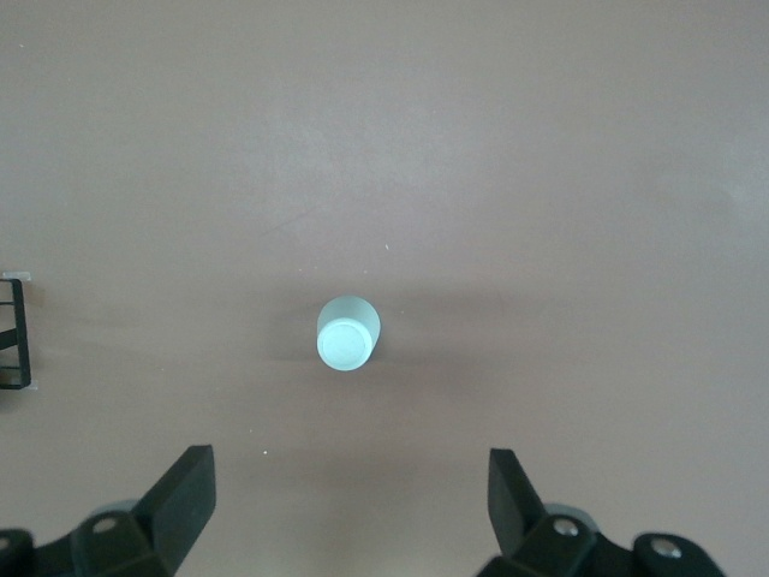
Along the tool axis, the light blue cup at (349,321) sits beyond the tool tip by 0.312 meters.
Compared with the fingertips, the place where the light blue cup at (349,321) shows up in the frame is higher.
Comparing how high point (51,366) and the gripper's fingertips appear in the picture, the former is higher.
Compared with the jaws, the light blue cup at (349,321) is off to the left.
